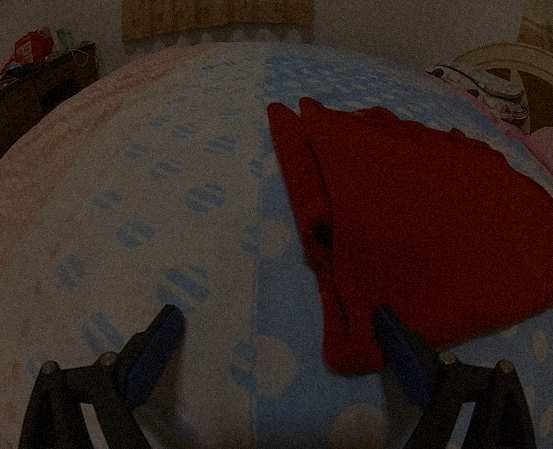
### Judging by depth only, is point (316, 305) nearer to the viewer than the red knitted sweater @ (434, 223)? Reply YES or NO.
YES.

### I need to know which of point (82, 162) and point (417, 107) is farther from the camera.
Point (417, 107).

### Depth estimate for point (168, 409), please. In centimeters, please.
7.6cm.

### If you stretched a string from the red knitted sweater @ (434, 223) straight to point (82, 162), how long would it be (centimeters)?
33.3cm.

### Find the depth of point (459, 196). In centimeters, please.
16.3cm.

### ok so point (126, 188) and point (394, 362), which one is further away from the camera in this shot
Point (126, 188).

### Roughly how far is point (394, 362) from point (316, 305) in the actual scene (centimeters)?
4.9cm.

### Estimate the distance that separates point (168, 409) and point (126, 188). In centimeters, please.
16.5cm.

